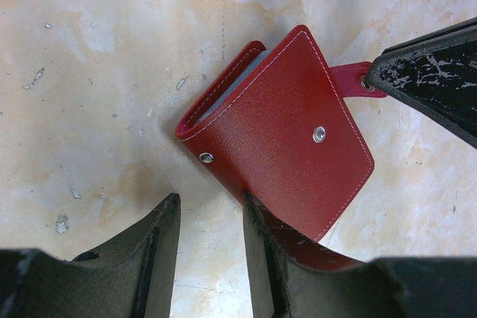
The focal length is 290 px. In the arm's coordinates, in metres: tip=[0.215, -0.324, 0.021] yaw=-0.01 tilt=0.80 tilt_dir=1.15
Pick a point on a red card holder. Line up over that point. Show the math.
Red card holder: pixel (259, 142)
Going straight down, the gripper lands at: (202, 195)
Gap right in the picture ≈ 0.021 m
Gap up in the picture ≈ 0.030 m
Picture right, in the arm's axes = (cos(yaw), sin(yaw)) = (cos(-0.01), sin(-0.01)) = (1.000, -0.010)
Picture up, in the arm's axes = (-sin(yaw), cos(yaw)) = (0.010, 1.000)
Move = gap right × picture right + gap up × picture up = 0.021 × (1.000, -0.010) + 0.030 × (0.010, 1.000) = (0.021, 0.030) m
Goal = tip + move = (0.215, -0.324) + (0.021, 0.030) = (0.236, -0.294) m
Length of the move = √(0.021² + 0.030²) = 0.037 m
Already lined up (within 0.02 m)? 0.037 ≥ 0.02, so no
